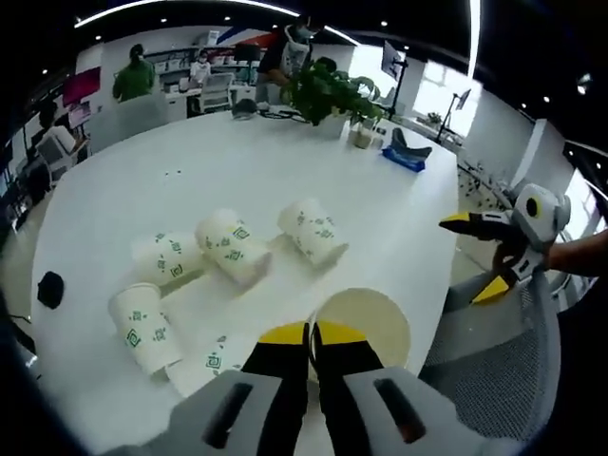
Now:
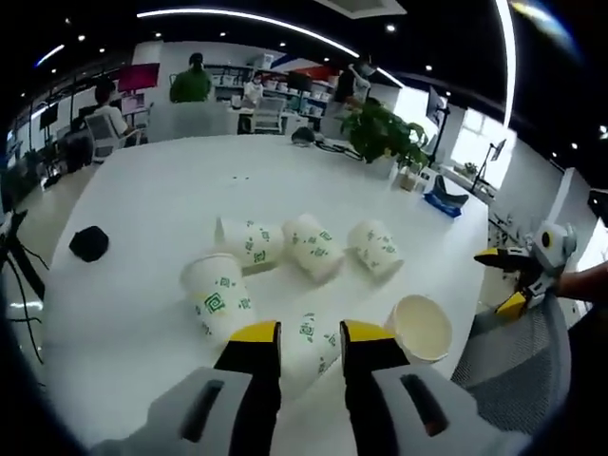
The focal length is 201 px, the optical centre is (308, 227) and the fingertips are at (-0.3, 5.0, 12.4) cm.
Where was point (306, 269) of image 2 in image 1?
[228, 273]
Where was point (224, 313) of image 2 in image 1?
[143, 348]
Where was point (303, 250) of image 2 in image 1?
[219, 255]
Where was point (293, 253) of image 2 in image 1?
[211, 258]
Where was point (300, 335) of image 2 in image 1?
[206, 369]
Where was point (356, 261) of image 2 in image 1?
[293, 249]
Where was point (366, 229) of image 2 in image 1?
[296, 211]
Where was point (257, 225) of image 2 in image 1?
[167, 238]
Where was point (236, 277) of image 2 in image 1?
[149, 306]
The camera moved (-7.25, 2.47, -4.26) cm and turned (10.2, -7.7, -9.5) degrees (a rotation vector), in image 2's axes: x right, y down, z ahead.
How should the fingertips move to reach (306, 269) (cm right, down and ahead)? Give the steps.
Same point in image 1: (228, 273)
Lens distortion: too large to triangulate
Estimated depth ≈ 26.2 cm
Right of the camera = (x - centre x) * depth / focal length = (306 - 308) * 26.2 / 201 = -0.3 cm
Down from the camera = (y - centre y) * depth / focal length = (269 - 227) * 26.2 / 201 = 5.5 cm
From the fingertips = (right, down, depth) - fingertips = (-0.3, 5.5, 26.2) - (-0.3, 5.0, 12.4) = (0.0, 0.5, 13.8) cm
Would the fingertips close on that exact spot? no
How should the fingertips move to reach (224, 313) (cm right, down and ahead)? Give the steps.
Same point in image 1: (143, 348)
Lens distortion: too large to triangulate
Estimated depth ≈ 14.7 cm
Right of the camera ≈ -7.0 cm
Down from the camera ≈ 7.2 cm
From the fingertips = (right, down, depth) - fingertips = (-7.0, 7.2, 14.7) - (-0.3, 5.0, 12.4) = (-6.7, 2.2, 2.3) cm
Would the fingertips close on that exact spot? no
